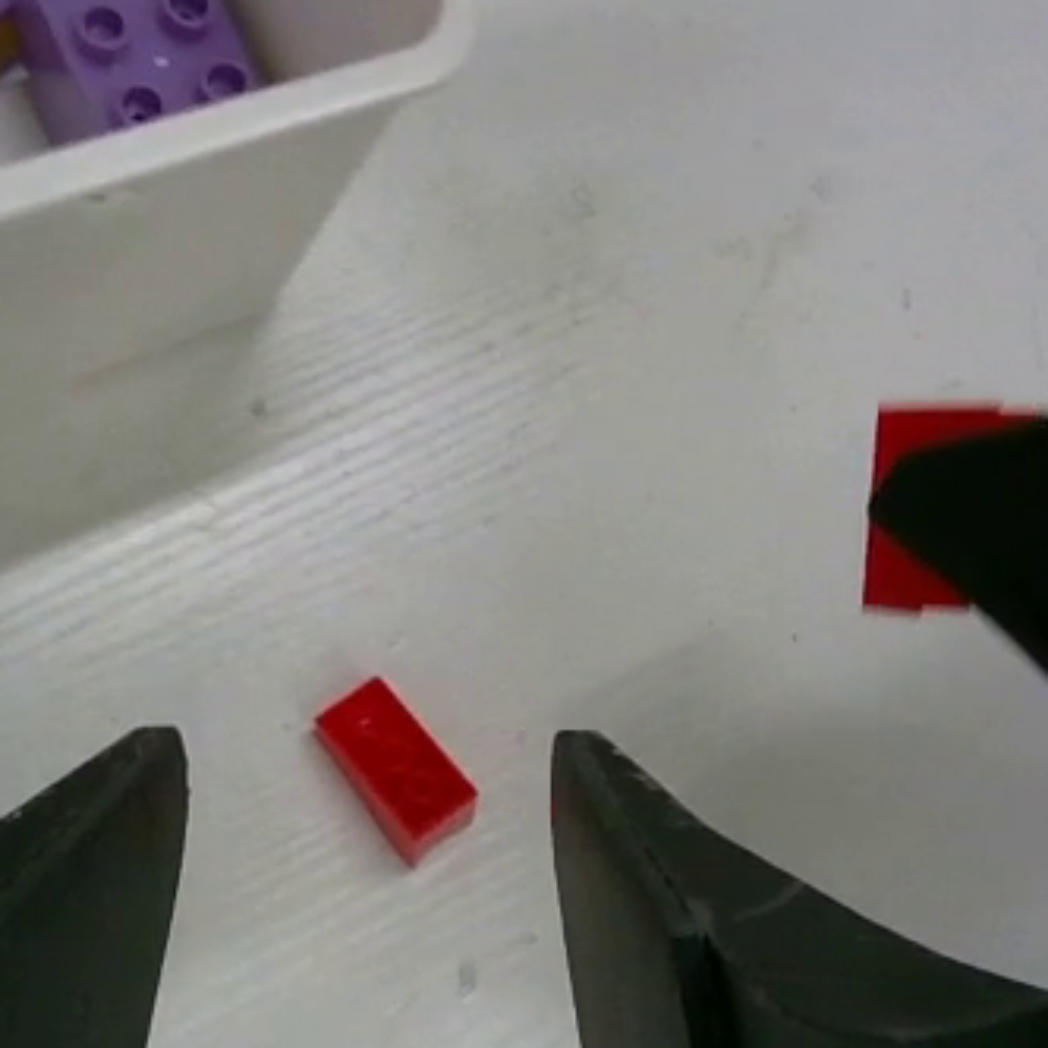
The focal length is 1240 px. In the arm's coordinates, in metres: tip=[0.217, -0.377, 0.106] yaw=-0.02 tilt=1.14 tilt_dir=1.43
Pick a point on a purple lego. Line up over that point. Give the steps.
Purple lego: pixel (127, 39)
Where the gripper would land: (273, 819)
Gap right in the picture: about -0.037 m
Gap up in the picture: about 0.129 m
Picture right, in the arm's axes = (cos(yaw), sin(yaw)) = (cos(-0.02), sin(-0.02)) = (1.000, -0.020)
Picture up, in the arm's axes = (-sin(yaw), cos(yaw)) = (0.020, 1.000)
Move = gap right * picture right + gap up * picture up = -0.037 * (1.000, -0.020) + 0.129 * (0.020, 1.000) = (-0.034, 0.130) m
Goal = tip + move = (0.217, -0.377) + (-0.034, 0.130) = (0.183, -0.247) m
Length of the move = sqrt((-0.034)^2 + 0.130^2) = 0.134 m
Already lined up (within 0.02 m)? 0.134 >= 0.02, so no
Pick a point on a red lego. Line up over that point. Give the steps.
Red lego: pixel (407, 778)
Where the gripper would land: (273, 819)
Gap right in the picture: about 0.024 m
Gap up in the picture: about 0.007 m
Picture right, in the arm's axes = (cos(yaw), sin(yaw)) = (cos(-0.02), sin(-0.02)) = (1.000, -0.020)
Picture up, in the arm's axes = (-sin(yaw), cos(yaw)) = (0.020, 1.000)
Move = gap right * picture right + gap up * picture up = 0.024 * (1.000, -0.020) + 0.007 * (0.020, 1.000) = (0.024, 0.007) m
Goal = tip + move = (0.217, -0.377) + (0.024, 0.007) = (0.241, -0.370) m
Length of the move = sqrt(0.024^2 + 0.007^2) = 0.025 m
Already lined up (within 0.02 m)? 0.025 >= 0.02, so no
